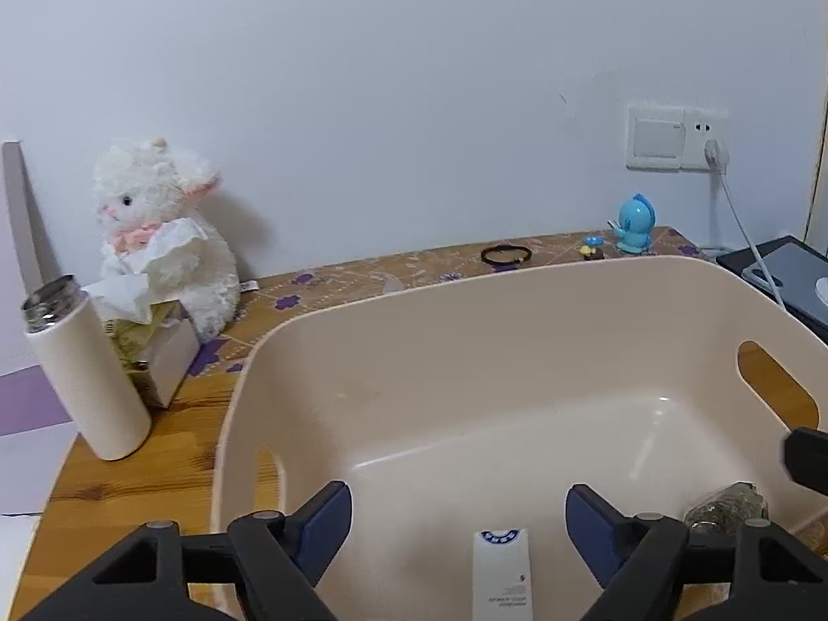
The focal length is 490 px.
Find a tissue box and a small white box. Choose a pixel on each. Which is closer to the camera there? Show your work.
Tissue box: at (157, 346), depth ≈ 39.2 cm
Small white box: at (503, 577), depth ≈ 26.1 cm
Depths: 26.1 < 39.2
Closer: small white box
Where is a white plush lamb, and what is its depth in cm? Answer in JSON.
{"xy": [160, 234], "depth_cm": 41.5}
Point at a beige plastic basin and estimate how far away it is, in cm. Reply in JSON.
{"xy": [434, 313], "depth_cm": 29.1}
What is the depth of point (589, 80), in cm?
51.5
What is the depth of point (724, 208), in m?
0.655
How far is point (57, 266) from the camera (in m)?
0.504
